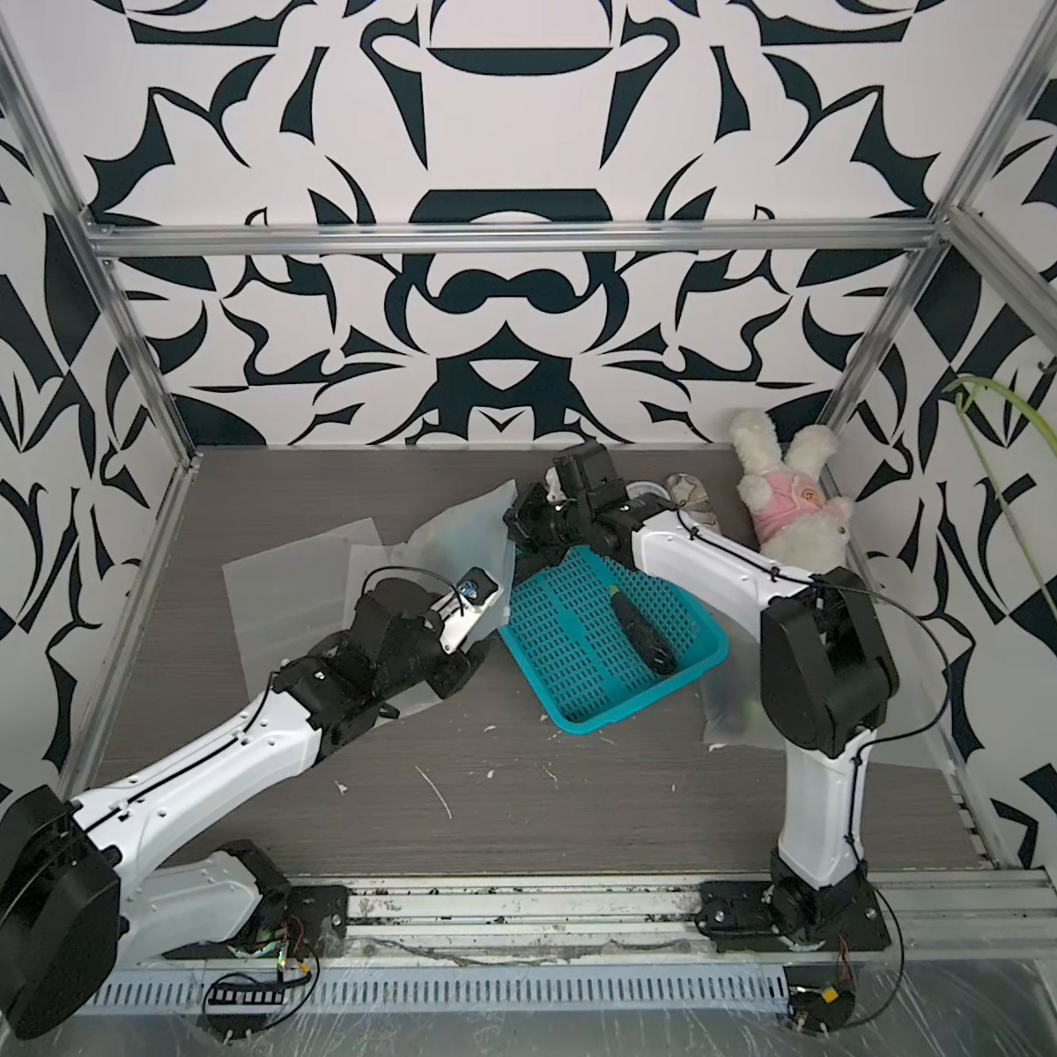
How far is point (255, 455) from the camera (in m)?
1.223
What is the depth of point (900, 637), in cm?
100.2
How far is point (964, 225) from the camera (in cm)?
88.1
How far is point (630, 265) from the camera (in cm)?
99.7
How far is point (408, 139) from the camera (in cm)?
85.2
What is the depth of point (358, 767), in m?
0.870
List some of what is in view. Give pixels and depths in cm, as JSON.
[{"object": "dark eggplant five", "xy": [654, 646], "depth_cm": 93.1}, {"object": "aluminium frame rail front", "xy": [1014, 926], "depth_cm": 76.4}]
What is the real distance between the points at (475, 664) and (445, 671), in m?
0.036
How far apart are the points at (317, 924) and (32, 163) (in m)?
0.982
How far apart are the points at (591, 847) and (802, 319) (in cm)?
86.0
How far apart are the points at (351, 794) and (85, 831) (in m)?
0.458
